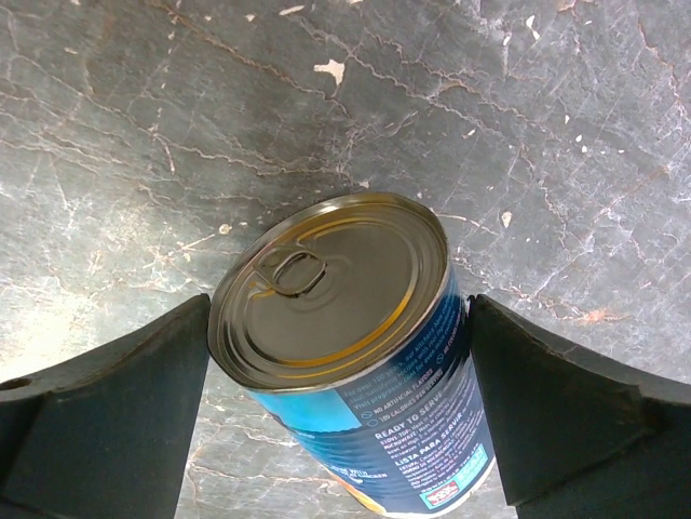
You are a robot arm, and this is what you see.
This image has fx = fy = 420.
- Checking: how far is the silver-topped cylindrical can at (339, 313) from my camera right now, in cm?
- I'd estimate 12.9 centimeters.
